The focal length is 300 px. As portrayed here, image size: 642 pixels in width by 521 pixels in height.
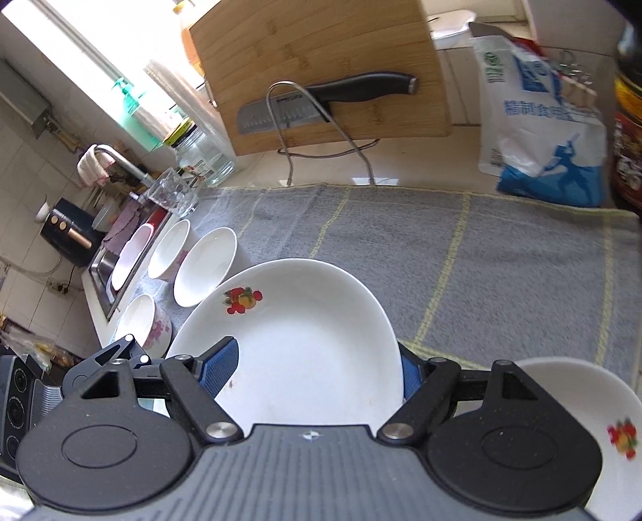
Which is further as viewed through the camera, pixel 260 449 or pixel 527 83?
pixel 527 83

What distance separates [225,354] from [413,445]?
0.088m

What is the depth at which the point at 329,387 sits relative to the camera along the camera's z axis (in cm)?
14.2

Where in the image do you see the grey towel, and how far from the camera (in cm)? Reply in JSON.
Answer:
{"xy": [482, 261], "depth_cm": 22.0}

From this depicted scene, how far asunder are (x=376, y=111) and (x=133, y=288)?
23.98 inches

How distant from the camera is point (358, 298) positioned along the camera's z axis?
0.463 feet

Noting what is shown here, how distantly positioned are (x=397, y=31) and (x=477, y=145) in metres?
0.160

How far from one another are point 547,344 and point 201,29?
22.30 inches

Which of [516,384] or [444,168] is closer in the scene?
[516,384]

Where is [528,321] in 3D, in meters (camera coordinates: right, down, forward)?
(0.159, 0.034, 0.175)

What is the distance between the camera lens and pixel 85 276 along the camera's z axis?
3.409 feet

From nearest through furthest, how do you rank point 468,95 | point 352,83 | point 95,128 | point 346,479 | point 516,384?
point 346,479 → point 516,384 → point 352,83 → point 468,95 → point 95,128

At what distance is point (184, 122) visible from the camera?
1.691ft

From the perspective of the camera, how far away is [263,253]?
1.242 feet

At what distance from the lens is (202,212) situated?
56.3cm

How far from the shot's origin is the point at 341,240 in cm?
31.7

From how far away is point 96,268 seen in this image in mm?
1011

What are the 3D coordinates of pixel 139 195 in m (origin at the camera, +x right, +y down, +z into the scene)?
(-0.542, -0.251, 0.811)
